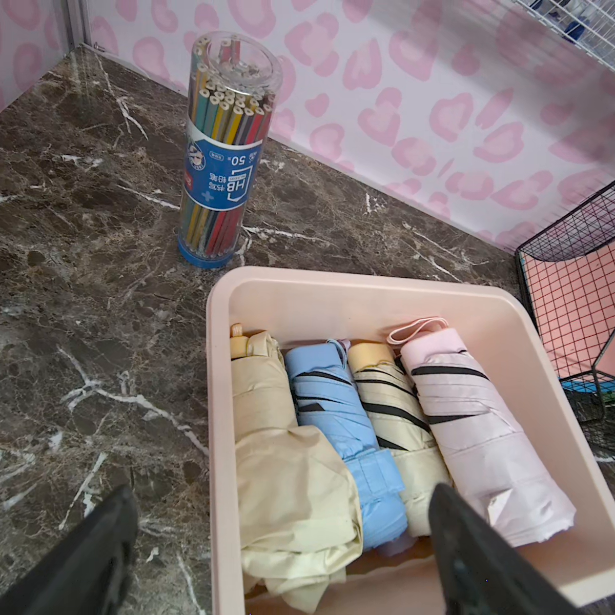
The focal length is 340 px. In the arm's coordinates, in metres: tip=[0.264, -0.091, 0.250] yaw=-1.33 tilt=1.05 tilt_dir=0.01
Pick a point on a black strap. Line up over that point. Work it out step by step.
Black strap: pixel (376, 408)
Where the gripper would land: (212, 512)
Error right in the picture ≈ 0.154 m
Error up in the picture ≈ 0.079 m
Picture right, in the arm's axes = (cos(yaw), sin(yaw)) = (cos(-1.33), sin(-1.33)) = (0.238, -0.971)
Picture up, in the arm's axes = (-sin(yaw), cos(yaw)) = (0.971, 0.238)
Move = error right × picture right + error up × picture up = 0.154 × (0.238, -0.971) + 0.079 × (0.971, 0.238) = (0.113, -0.131) m
Target = tip + move = (0.264, -0.091) + (0.113, -0.131) = (0.377, -0.222) m
Length of the move = √(0.113² + (-0.131)²) = 0.173 m
Already lined up (within 0.02 m)? 0.173 ≥ 0.02, so no
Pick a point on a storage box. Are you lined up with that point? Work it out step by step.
Storage box: pixel (308, 306)
Where the gripper would land: (212, 512)
Error right in the picture ≈ 0.069 m
Error up in the picture ≈ 0.139 m
Picture right, in the arm's axes = (cos(yaw), sin(yaw)) = (cos(-1.33), sin(-1.33)) = (0.238, -0.971)
Picture up, in the arm's axes = (-sin(yaw), cos(yaw)) = (0.971, 0.238)
Move = error right × picture right + error up × picture up = 0.069 × (0.238, -0.971) + 0.139 × (0.971, 0.238) = (0.151, -0.034) m
Target = tip + move = (0.264, -0.091) + (0.151, -0.034) = (0.415, -0.125) m
Length of the move = √(0.151² + (-0.034)²) = 0.155 m
Lined up (within 0.02 m)? 0.155 ≥ 0.02, so no
